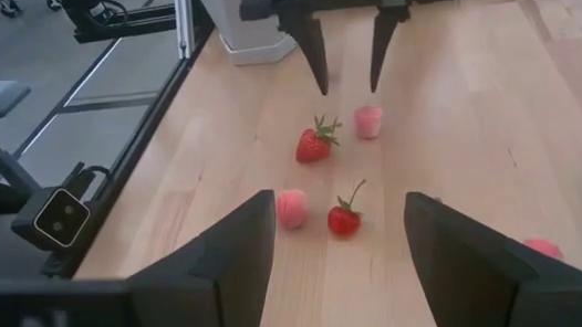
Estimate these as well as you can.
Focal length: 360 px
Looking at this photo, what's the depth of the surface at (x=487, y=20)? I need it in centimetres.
45.8
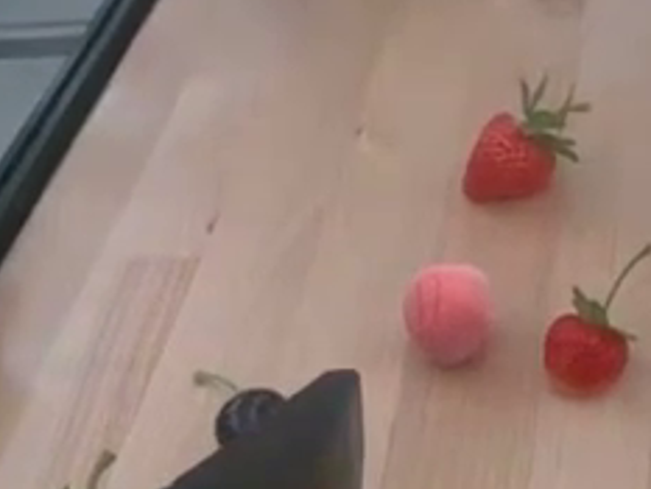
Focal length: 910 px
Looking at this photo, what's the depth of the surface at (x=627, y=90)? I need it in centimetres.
37.4
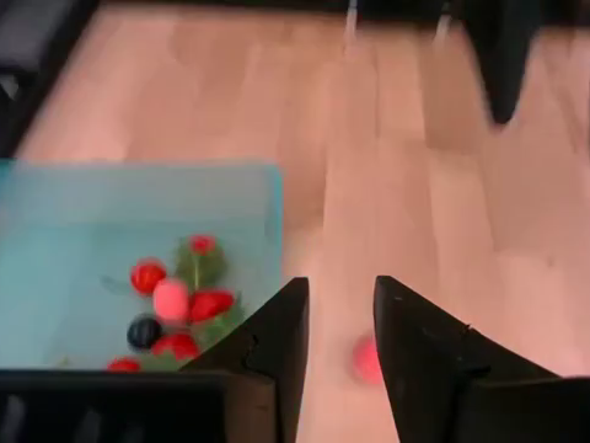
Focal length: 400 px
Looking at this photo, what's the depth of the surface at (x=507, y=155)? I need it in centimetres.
36.8
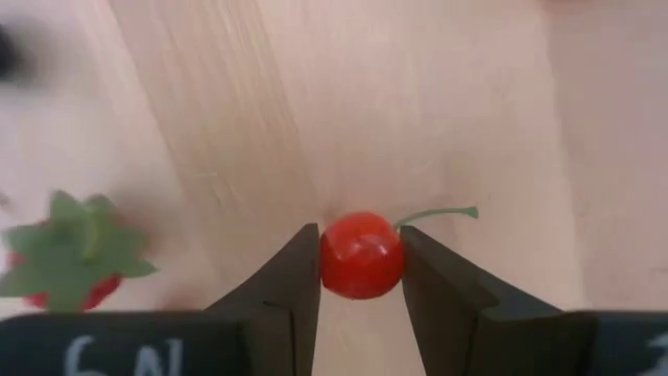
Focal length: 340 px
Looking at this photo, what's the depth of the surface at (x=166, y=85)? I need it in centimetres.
12.2
